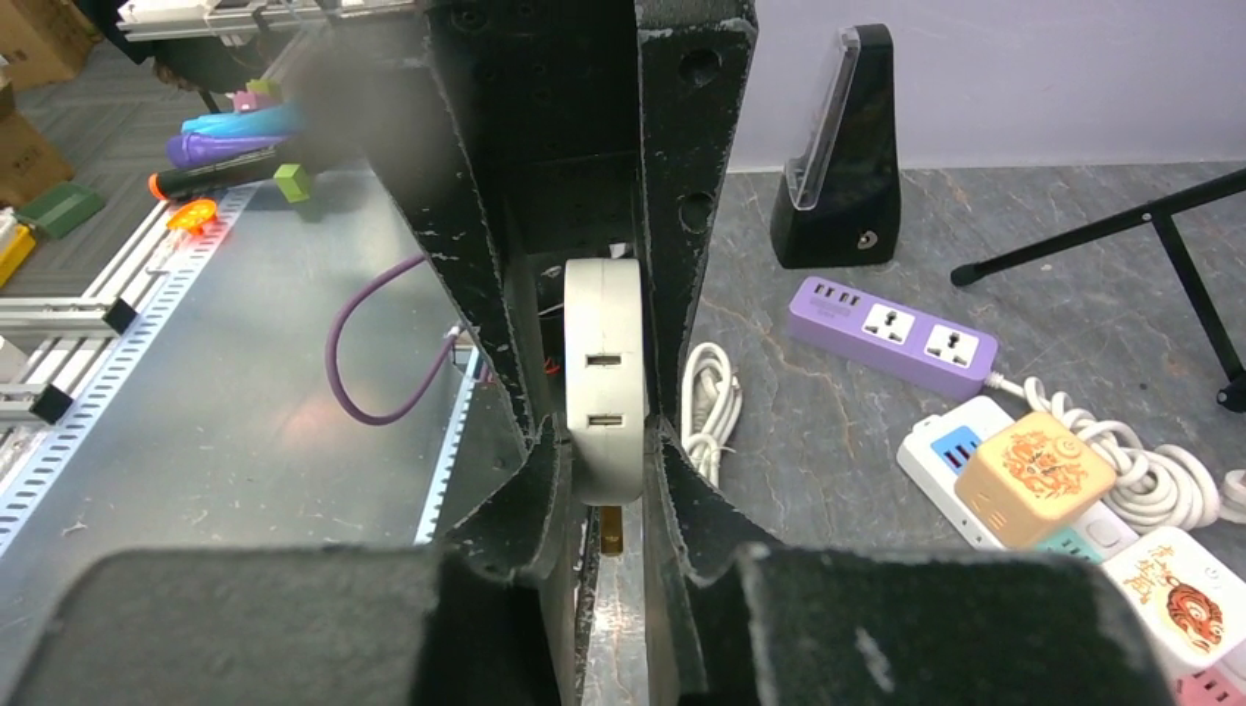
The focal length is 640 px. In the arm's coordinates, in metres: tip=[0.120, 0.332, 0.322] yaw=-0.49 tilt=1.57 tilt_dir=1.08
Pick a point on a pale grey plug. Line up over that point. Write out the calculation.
Pale grey plug: pixel (606, 346)
Going straight down, the gripper lands at: (615, 428)
Gap right in the image ≈ 0.000 m
Gap up in the image ≈ 0.004 m
Image right, in the arm's axes = (cos(yaw), sin(yaw)) = (cos(-0.49), sin(-0.49)) = (0.882, -0.471)
Image up, in the arm's axes = (-sin(yaw), cos(yaw)) = (0.471, 0.882)
Move = gap right × image right + gap up × image up = 0.000 × (0.882, -0.471) + 0.004 × (0.471, 0.882) = (0.002, 0.004) m
New position = tip + move = (0.120, 0.332) + (0.002, 0.004) = (0.122, 0.336) m
Distance to move = √(0.002² + 0.004²) = 0.004 m
Already lined up (within 0.02 m)? 0.004 < 0.02, so yes
